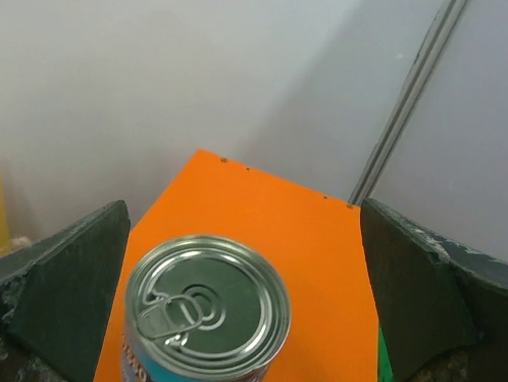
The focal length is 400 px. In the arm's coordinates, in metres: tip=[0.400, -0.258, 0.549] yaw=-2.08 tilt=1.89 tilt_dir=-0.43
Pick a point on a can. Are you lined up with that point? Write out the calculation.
Can: pixel (207, 316)
Going straight down, the gripper lands at: (205, 335)
Offset right in the picture ≈ 0.000 m
Offset up in the picture ≈ 0.010 m
Picture right, in the arm's axes = (cos(yaw), sin(yaw)) = (cos(-2.08), sin(-2.08)) = (-0.487, -0.873)
Picture up, in the arm's axes = (-sin(yaw), cos(yaw)) = (0.873, -0.487)
Move = offset right × picture right + offset up × picture up = 0.000 × (-0.487, -0.873) + 0.010 × (0.873, -0.487) = (0.009, -0.005) m
Goal = tip + move = (0.400, -0.258) + (0.009, -0.005) = (0.409, -0.263) m
Length of the move = √(0.009² + (-0.005)²) = 0.010 m
Lined up (within 0.02 m)? 0.010 < 0.02, so yes
